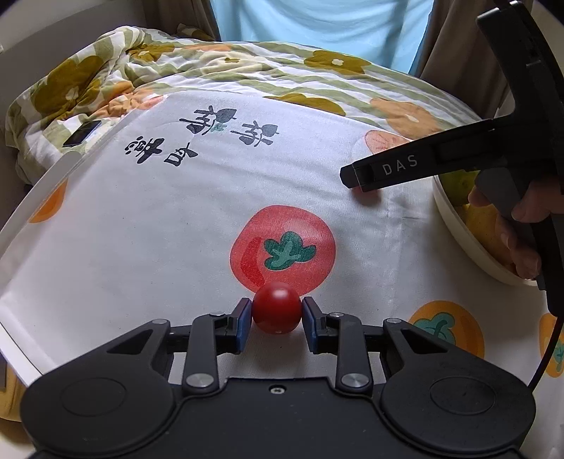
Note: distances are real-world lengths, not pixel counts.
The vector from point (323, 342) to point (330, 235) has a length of 119 mm.
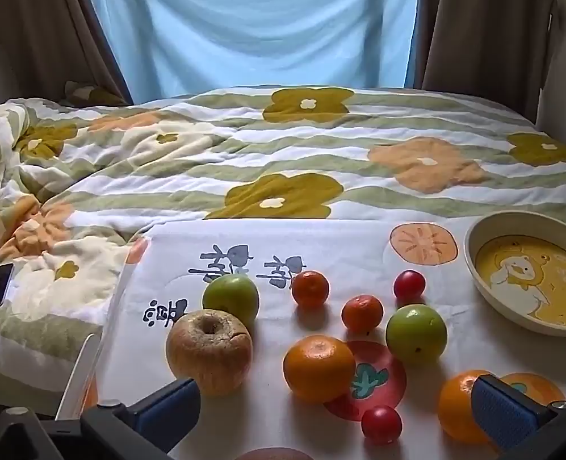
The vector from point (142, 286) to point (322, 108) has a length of 967 mm.
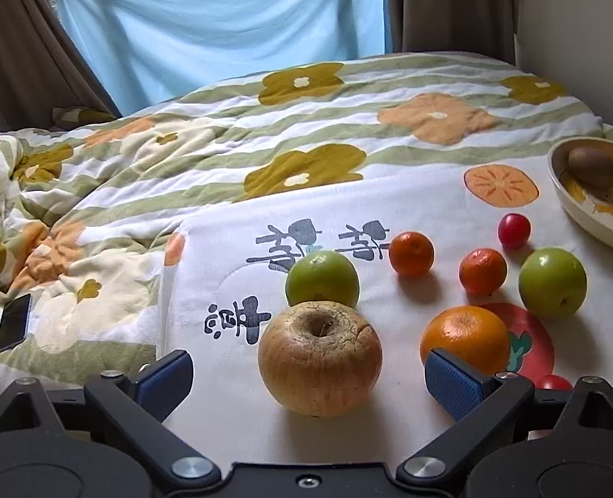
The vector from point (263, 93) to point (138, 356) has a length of 908 mm.
